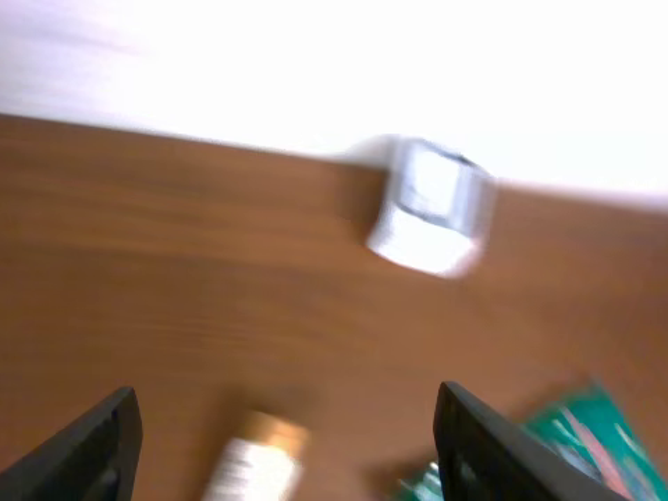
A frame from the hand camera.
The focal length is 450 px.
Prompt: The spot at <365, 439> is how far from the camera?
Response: 443 millimetres.

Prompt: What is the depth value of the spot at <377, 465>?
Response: 436 millimetres.

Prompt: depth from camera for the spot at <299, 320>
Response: 472 millimetres.

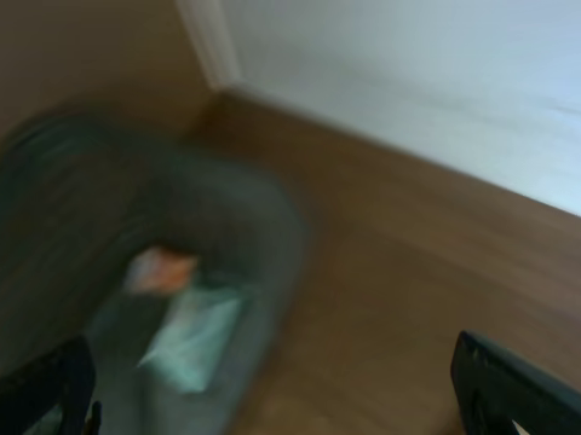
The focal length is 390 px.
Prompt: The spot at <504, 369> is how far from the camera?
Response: 78 millimetres.

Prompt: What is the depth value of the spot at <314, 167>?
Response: 660 millimetres.

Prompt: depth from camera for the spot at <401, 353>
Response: 514 millimetres.

